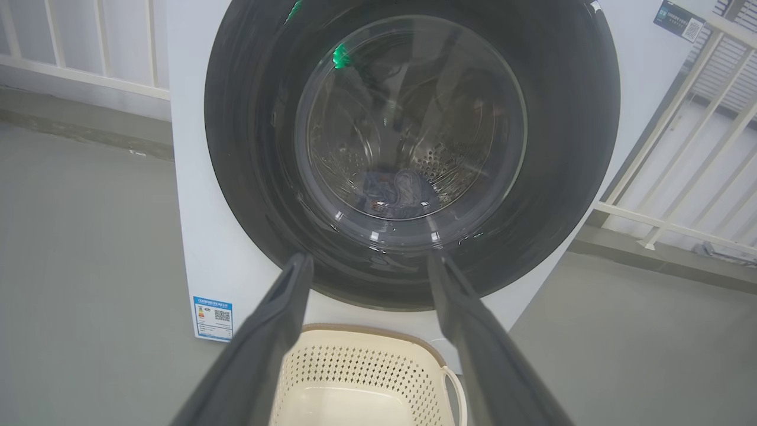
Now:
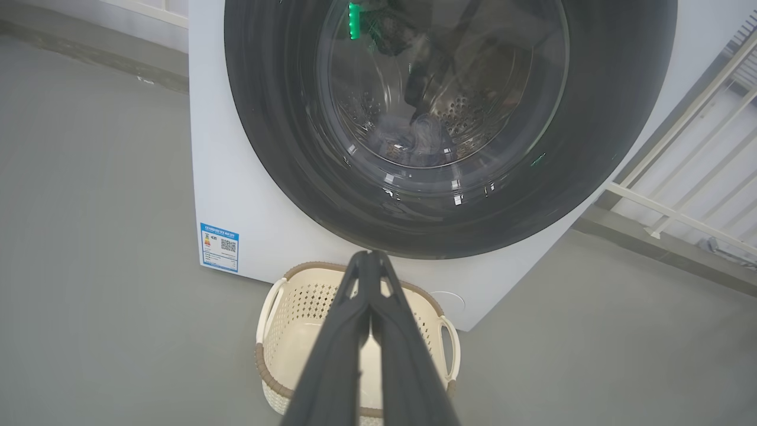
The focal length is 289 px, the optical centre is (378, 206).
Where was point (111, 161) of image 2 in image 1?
[104, 236]
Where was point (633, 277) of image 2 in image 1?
[636, 293]
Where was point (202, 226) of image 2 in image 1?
[195, 299]
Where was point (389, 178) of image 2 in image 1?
[374, 236]
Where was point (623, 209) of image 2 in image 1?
[613, 224]
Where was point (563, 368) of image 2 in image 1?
[579, 403]
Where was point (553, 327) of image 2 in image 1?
[562, 359]
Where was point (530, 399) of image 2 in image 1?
out of view
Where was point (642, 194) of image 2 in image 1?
[629, 209]
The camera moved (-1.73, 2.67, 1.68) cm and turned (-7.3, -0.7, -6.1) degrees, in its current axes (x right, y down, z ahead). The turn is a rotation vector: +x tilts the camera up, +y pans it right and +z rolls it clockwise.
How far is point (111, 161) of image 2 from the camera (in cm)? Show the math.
In image 1: (104, 236)
Lens distortion: too large to triangulate
Depth by eye ~ 67.9 cm
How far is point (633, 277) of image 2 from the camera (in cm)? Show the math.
In image 1: (636, 293)
Lens distortion: too large to triangulate
Depth by eye ~ 108.9 cm
